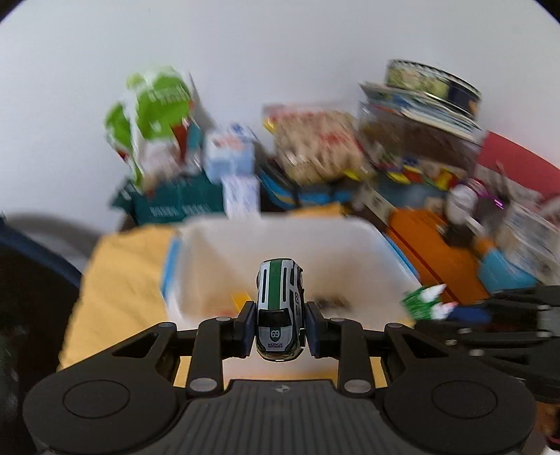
- For this image, is the white plastic container near (x=210, y=252) less than 50 centimetres away from the camera? Answer yes or no.
- Yes.
- For this image, is the white-blue carton near (x=235, y=165) less than 41 centimetres away from the camera? Answer yes or no.
- No.
- For this image, is the snack bag near (x=315, y=147) less than 30 centimetres away from the camera? Answer yes or no.
- No.
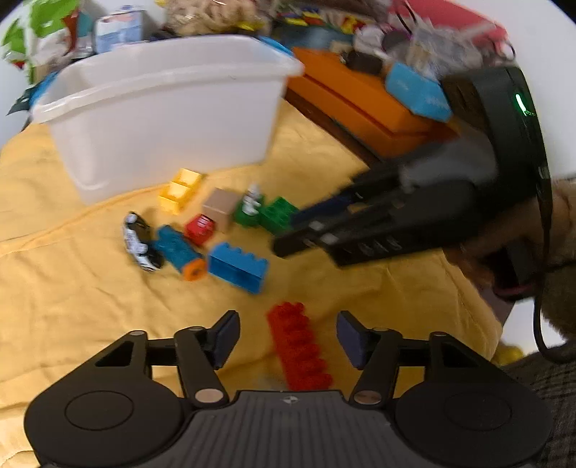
- For this image, is point (x=464, y=63) less than 14 centimetres away from the camera? Answer yes or no.
- No.
- For this image, is point (x=363, y=150) less than 60 centimetres away from the camera? Answer yes or no.
- Yes.
- For this image, is point (x=450, y=217) less than 5 centimetres away from the camera? Answer yes or no.
- No.
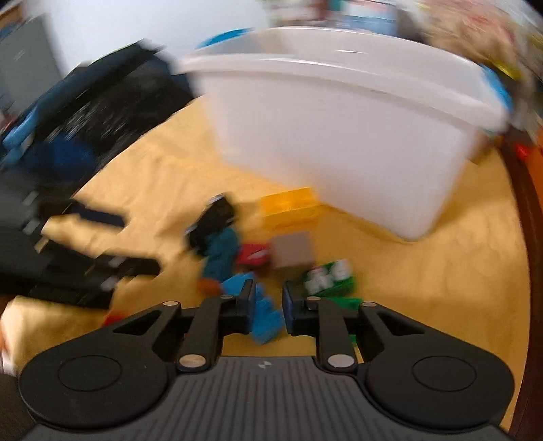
- For this image, is point (x=390, y=183) less than 40 centimetres away from the camera? Answer yes or no.
- Yes.
- For this image, is the blue block near (x=266, y=313) less than 30 centimetres away from the camera? Answer yes or no.
- Yes.
- For this image, is point (x=220, y=284) less than 7 centimetres away from the camera? Answer yes or no.
- No.
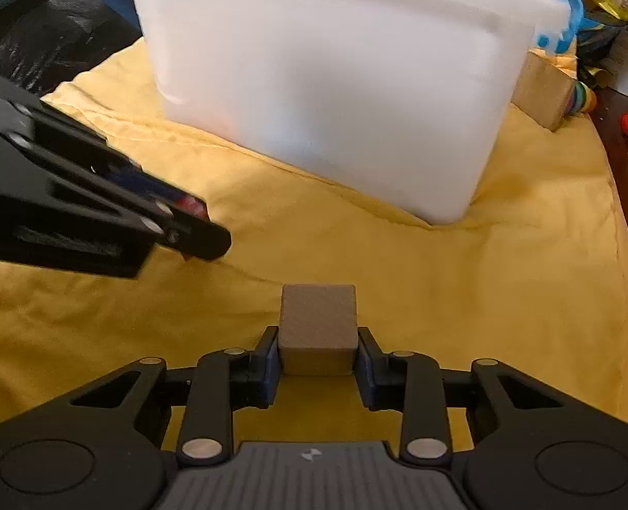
- For this image, is the container near (x=337, y=72) less than 8 centimetres away from the camera? Answer yes or no.
- No.
- For this image, is the cardboard box near (x=546, y=95) less than 20 centimetres away from the camera? Answer yes or no.
- No.
- For this image, is point (x=443, y=461) less than 10 centimetres away from the camera? Answer yes or no.
- Yes.
